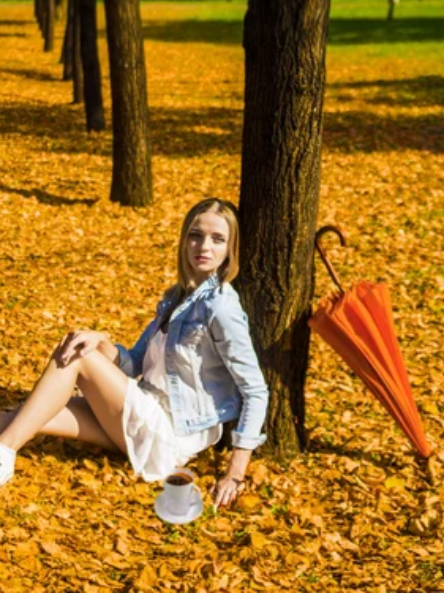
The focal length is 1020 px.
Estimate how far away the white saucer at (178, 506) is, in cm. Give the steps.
Edge pixels: (153, 504), (203, 504)
Actual size: about 21.4 cm
Size in pixels = 203 - 153 = 50 px
Distance from the camera = focal length * actual size / size in pixels = 1020 * 21.4 / 50 = 436.6 cm
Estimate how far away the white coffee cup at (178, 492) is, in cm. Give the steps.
Edge pixels: (178, 469), (178, 521)
Actual size: about 22.1 cm
Size in pixels = 521 - 469 = 52 px
Distance from the camera = focal length * actual size / size in pixels = 1020 * 22.1 / 52 = 433.5 cm
